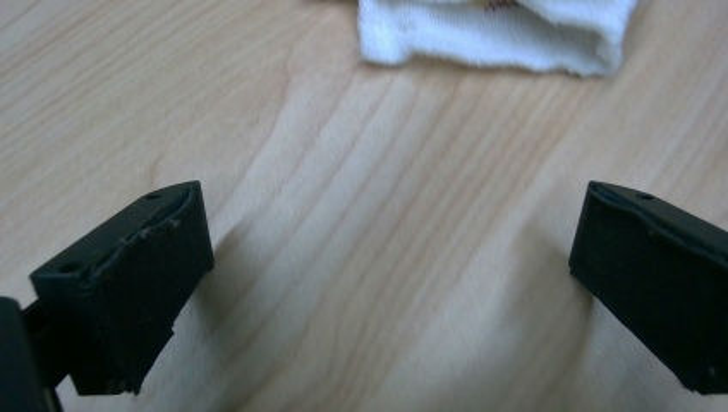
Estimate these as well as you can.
Q: Is the camera more than 42 millimetres away from the surface at x=284, y=212? Write 1 for yes and 0 for no.
A: 1
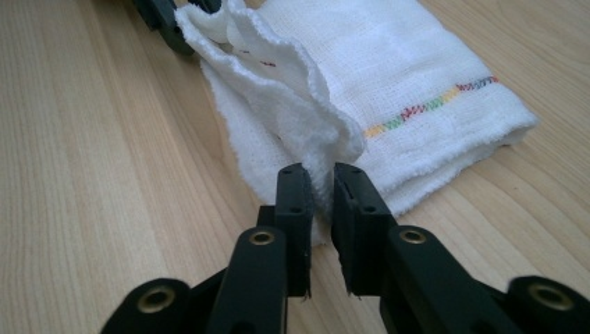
Q: Is the camera more than 56 millimetres away from the surface at x=465, y=116? Write 1 for yes and 0 for no.
A: 1
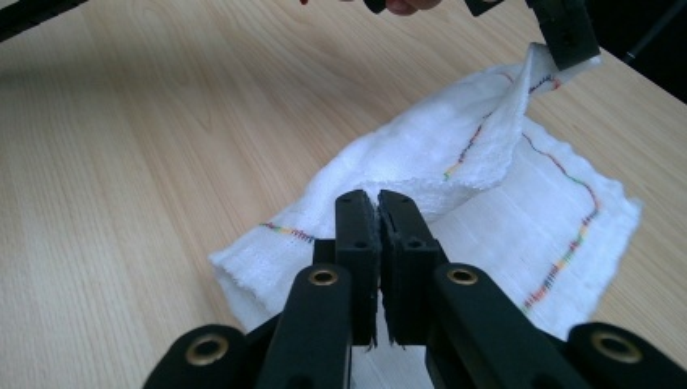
Q: Is the camera more than 140 millimetres away from the surface at x=238, y=125? Write 1 for yes and 0 for no.
A: 1
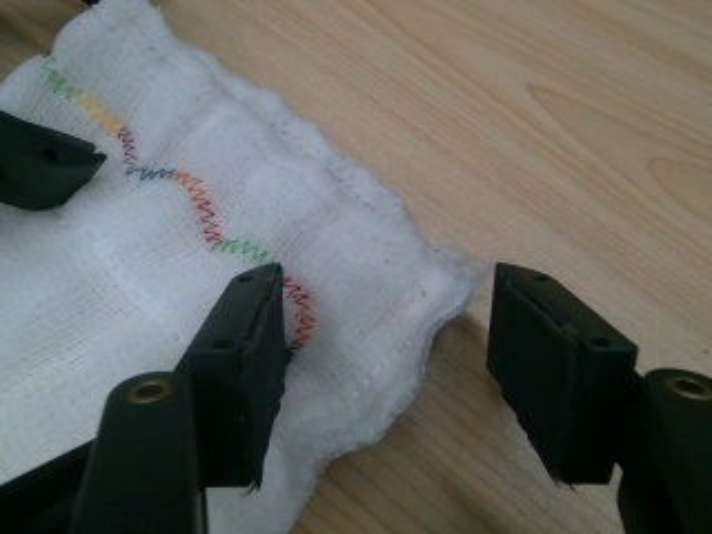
Q: Is the camera more than 70 millimetres away from the surface at x=655, y=357? Write 1 for yes and 0 for no.
A: 1
